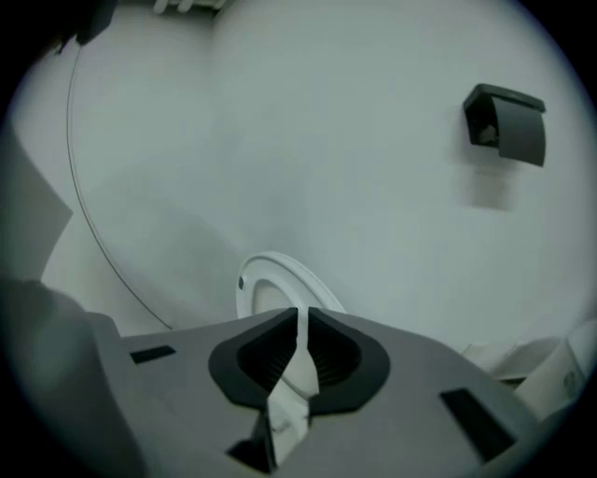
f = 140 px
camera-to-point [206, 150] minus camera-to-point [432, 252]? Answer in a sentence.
Behind point [432, 252], at a greater camera distance, sits point [206, 150], by 0.33 m.
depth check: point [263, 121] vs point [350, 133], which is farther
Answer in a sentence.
Comparing point [263, 121] with point [350, 133], the object at greater depth is point [263, 121].
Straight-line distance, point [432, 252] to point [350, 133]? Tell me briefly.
Straight-line distance, point [432, 252] to point [350, 133]: 0.38 m.
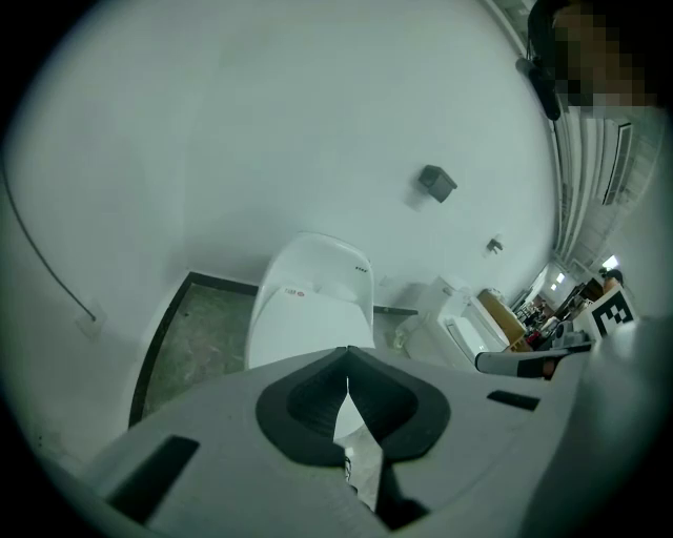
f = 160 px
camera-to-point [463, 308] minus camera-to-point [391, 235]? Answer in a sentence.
Behind point [391, 235], at a greater camera distance, sits point [463, 308], by 0.20 m.
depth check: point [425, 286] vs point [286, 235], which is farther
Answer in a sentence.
Comparing point [425, 286] with point [286, 235], the object at greater depth is point [425, 286].
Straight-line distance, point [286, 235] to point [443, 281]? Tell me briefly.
Straight-line distance, point [286, 235] to point [443, 281]: 1.02 m.
